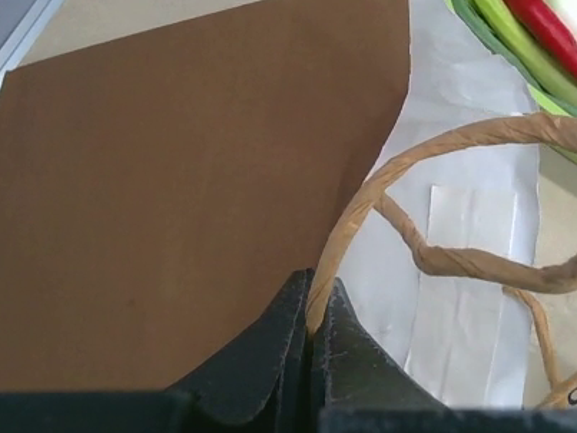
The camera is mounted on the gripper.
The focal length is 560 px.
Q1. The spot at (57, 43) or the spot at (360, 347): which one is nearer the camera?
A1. the spot at (360, 347)

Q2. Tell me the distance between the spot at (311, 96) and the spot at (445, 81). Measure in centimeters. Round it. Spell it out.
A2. four centimetres

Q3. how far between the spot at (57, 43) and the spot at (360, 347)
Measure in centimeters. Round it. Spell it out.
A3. thirty-eight centimetres

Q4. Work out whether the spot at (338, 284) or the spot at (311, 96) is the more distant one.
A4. the spot at (311, 96)

